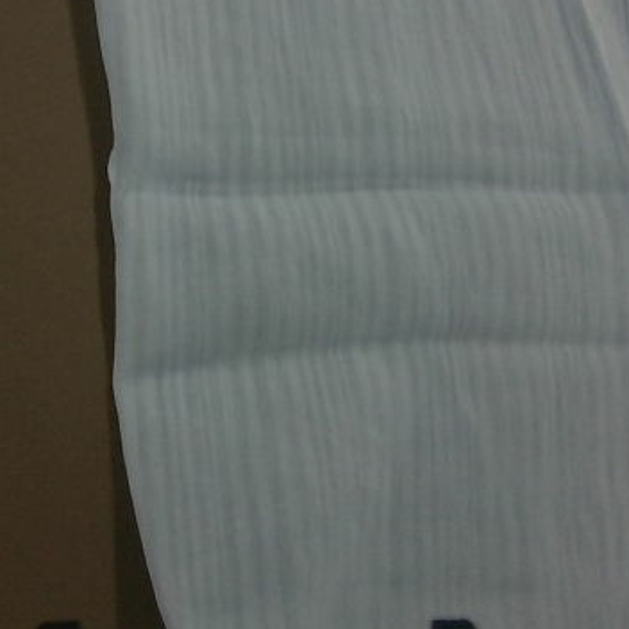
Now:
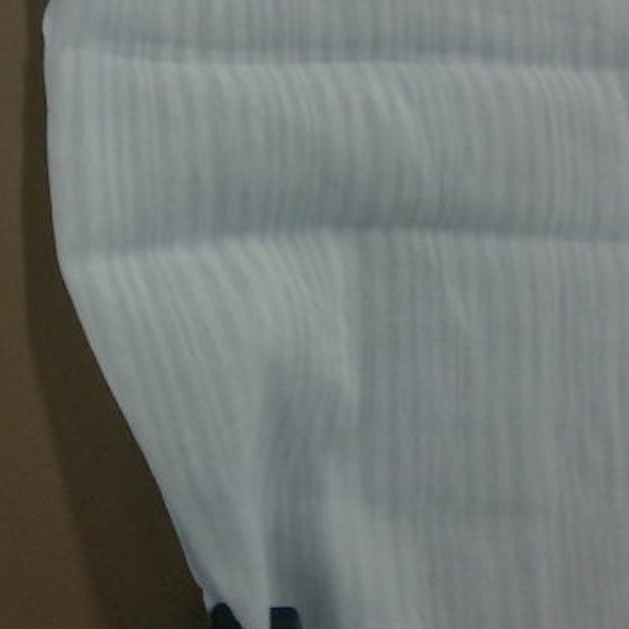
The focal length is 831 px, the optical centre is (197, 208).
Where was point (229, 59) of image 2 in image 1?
[267, 193]
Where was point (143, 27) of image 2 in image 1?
[194, 169]
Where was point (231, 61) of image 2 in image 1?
[269, 195]
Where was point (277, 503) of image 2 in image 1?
[319, 587]
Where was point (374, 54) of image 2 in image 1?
[390, 186]
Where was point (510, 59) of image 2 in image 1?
[506, 186]
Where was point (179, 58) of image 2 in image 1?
[224, 194]
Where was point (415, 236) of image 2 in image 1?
[430, 346]
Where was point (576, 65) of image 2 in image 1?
[563, 189]
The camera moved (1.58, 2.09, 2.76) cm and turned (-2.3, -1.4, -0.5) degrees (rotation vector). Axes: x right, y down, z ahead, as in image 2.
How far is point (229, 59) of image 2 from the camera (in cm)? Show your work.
Same point in image 1: (267, 193)
Lens distortion: small
With the camera's turn undone = (267, 193) rotated by (2.3, 1.4, 0.5) degrees = (288, 160)
Disparity in y = 160 - 59 = 101 px
Pixels from centre = 160 - 208 = -48 px
Depth = (focal length · move down - pixels from centre · move ahead) / disparity = (831 · 2.09 - (-48) · 2.76) / 101 = (1736.79 - (-132.48)) / 101 = 1869.27 / 101 = 18.5 cm
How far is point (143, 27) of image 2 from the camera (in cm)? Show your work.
Same point in image 1: (194, 169)
Lens distortion: small
With the camera's turn undone = (194, 169) rotated by (2.3, 1.4, 0.5) degrees = (215, 136)
Disparity in y = 136 - 27 = 109 px
Pixels from centre = 136 - 208 = -72 px
Depth = (focal length · move down - pixels from centre · move ahead) / disparity = (831 · 2.09 - (-72) · 2.76) / 109 = (1736.79 - (-198.72)) / 109 = 1935.51 / 109 = 17.8 cm
